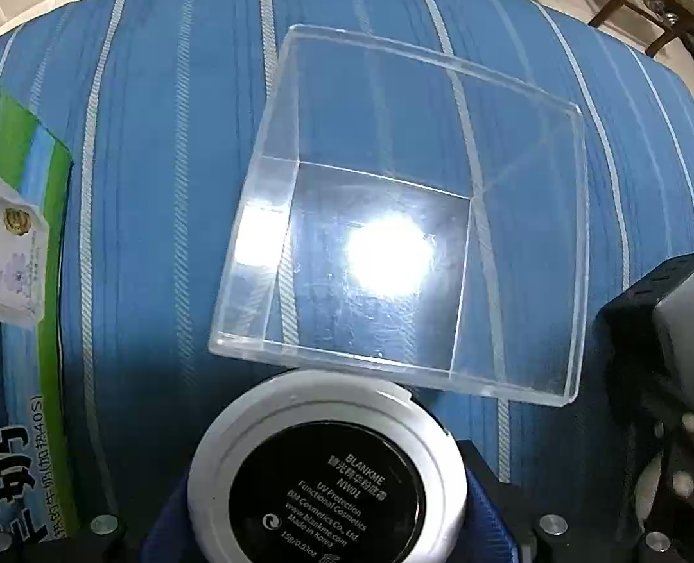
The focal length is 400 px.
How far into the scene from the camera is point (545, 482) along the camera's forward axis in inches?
4.76

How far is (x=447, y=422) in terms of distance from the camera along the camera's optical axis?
0.392 ft

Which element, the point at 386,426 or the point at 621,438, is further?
the point at 621,438

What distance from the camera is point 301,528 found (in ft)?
0.274

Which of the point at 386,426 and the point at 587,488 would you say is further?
the point at 587,488

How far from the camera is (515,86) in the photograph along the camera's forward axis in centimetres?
14.2

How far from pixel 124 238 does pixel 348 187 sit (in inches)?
2.96

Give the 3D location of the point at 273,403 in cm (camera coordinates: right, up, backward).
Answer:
(-1.8, -2.9, -8.9)

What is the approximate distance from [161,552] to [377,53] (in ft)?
0.570

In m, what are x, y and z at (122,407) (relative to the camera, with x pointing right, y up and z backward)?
(-0.073, -0.039, -0.107)

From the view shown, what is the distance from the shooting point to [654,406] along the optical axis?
0.337ft

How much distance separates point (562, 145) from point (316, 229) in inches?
4.31

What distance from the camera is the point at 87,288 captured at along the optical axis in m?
0.111

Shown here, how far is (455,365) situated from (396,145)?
0.077 meters

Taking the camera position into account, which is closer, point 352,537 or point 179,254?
point 352,537

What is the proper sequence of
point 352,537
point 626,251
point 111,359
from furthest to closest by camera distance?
point 626,251 → point 111,359 → point 352,537

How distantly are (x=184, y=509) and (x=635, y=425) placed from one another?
0.174m

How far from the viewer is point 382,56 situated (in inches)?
5.34

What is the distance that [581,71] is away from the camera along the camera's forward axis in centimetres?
15.1

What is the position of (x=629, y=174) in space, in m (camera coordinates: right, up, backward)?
(0.131, 0.055, -0.145)

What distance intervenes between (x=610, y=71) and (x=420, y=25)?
0.110m

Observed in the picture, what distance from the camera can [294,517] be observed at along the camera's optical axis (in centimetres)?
8.4

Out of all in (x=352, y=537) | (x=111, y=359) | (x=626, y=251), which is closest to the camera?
(x=352, y=537)
